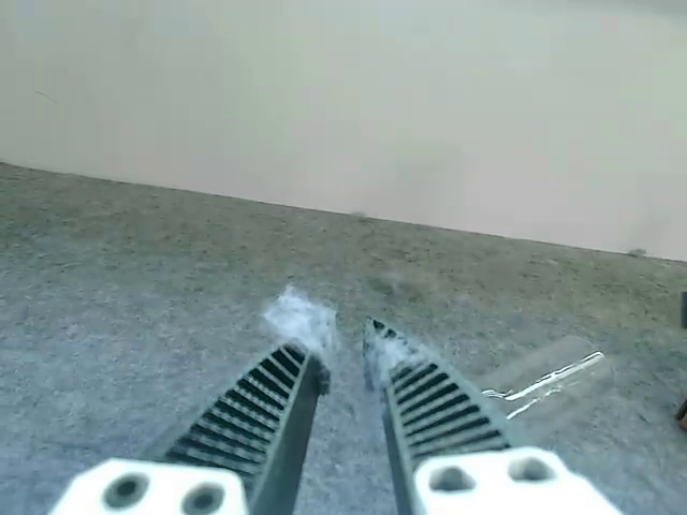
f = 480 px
In the depth comparison of the surface at (413, 155) and the surface at (576, 454), the closer one is the surface at (576, 454).
In camera coordinates, the surface at (565, 120) has a depth of 40.8 cm.
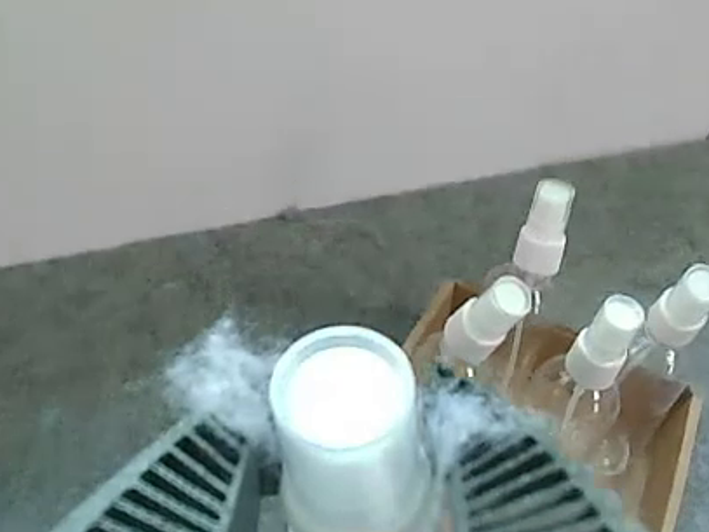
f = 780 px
In the depth comparison of the surface at (356, 239) and the surface at (567, 517), the closer one is the surface at (567, 517).
In camera coordinates, the surface at (509, 161) has a depth of 60.0 cm.
